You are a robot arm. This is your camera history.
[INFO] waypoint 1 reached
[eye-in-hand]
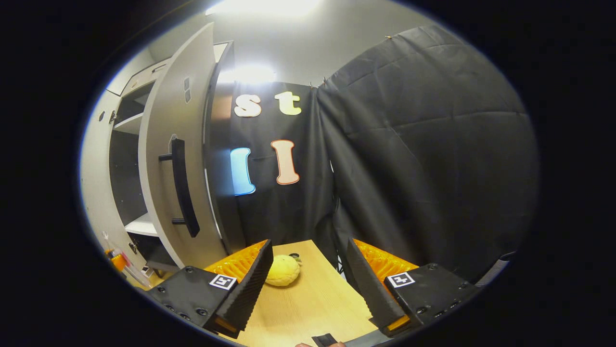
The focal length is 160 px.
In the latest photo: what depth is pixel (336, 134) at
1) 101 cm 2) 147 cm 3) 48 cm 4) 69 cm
1
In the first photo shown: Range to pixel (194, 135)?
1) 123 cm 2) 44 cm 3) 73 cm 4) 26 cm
4
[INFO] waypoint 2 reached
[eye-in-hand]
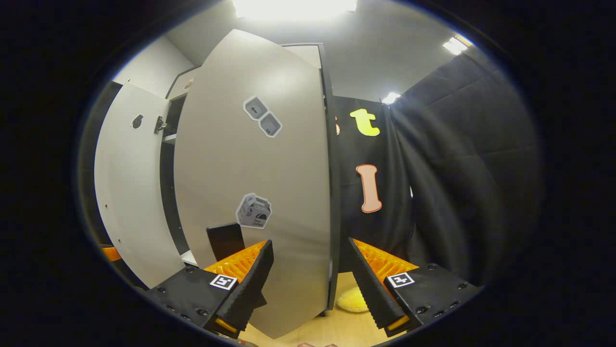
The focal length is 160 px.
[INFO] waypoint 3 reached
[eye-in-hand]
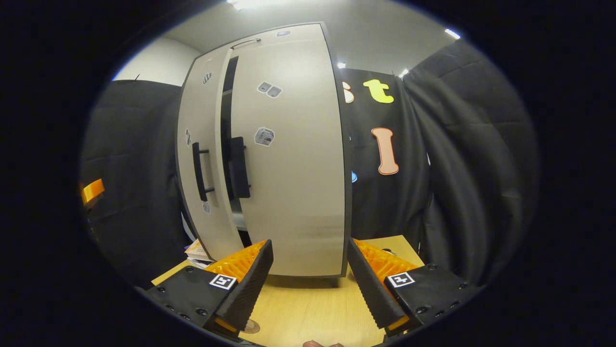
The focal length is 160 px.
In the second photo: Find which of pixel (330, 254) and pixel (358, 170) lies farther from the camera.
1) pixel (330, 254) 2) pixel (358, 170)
2
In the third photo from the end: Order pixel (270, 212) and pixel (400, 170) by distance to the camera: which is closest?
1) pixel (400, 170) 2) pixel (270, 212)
1
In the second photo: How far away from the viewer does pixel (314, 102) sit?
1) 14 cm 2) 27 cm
2
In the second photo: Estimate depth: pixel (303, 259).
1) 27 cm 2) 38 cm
1
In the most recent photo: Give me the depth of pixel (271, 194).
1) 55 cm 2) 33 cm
2
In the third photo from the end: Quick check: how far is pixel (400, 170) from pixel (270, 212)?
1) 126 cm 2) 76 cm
2
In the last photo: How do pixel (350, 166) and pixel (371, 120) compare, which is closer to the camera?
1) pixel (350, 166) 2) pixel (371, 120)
1
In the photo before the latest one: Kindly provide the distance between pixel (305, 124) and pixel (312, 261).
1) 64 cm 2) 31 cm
2
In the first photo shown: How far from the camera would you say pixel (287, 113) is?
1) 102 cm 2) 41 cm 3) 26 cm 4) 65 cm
1
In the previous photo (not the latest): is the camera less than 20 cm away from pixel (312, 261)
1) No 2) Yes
1
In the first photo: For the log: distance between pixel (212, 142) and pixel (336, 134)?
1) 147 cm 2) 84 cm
2
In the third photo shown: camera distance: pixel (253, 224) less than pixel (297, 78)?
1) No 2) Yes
1
